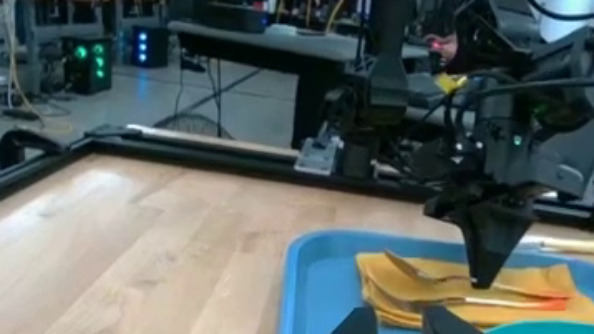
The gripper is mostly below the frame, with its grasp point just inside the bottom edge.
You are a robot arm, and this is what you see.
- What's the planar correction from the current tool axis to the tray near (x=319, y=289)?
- 3.4 centimetres left and 15.9 centimetres down
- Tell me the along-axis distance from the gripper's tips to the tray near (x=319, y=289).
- 33.8 centimetres
